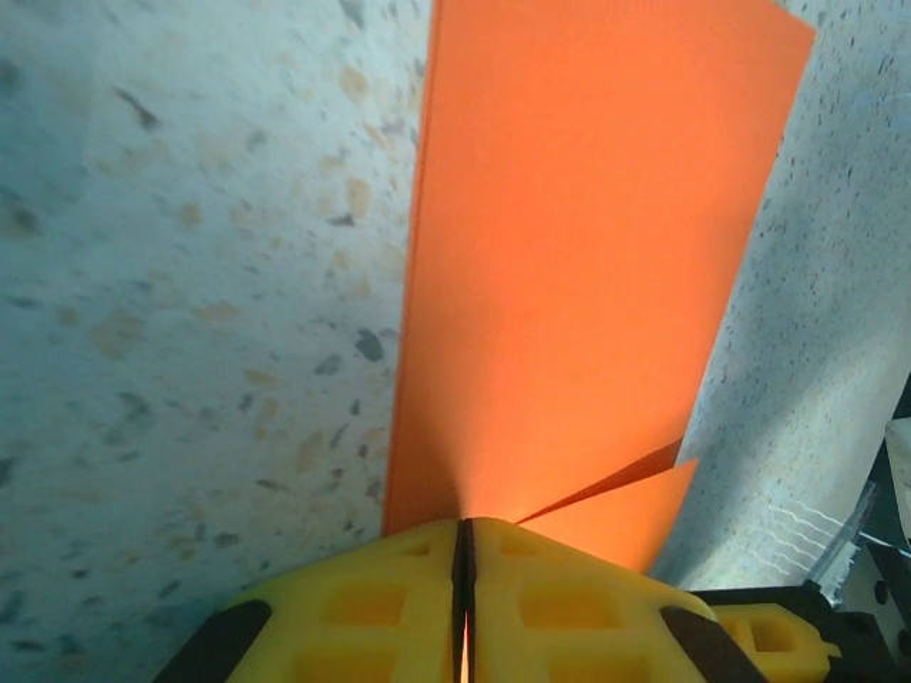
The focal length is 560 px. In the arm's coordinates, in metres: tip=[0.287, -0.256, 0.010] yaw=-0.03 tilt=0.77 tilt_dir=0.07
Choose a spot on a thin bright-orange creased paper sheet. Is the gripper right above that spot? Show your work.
Thin bright-orange creased paper sheet: pixel (602, 135)
Going straight down, the gripper lands at: (455, 538)
Error right in the picture ≈ 0.031 m
Error up in the picture ≈ 0.063 m
Picture right, in the arm's axes = (cos(yaw), sin(yaw)) = (cos(-0.03), sin(-0.03)) = (1.000, -0.030)
Picture up, in the arm's axes = (-sin(yaw), cos(yaw)) = (0.030, 1.000)
Move = error right · picture right + error up · picture up = 0.031 · (1.000, -0.030) + 0.063 · (0.030, 1.000) = (0.033, 0.062) m
Goal = tip + move = (0.287, -0.256) + (0.033, 0.062) = (0.320, -0.194) m
Length of the move = √(0.033² + 0.062²) = 0.070 m
Lined up (within 0.02 m)? 0.070 ≥ 0.02, so no
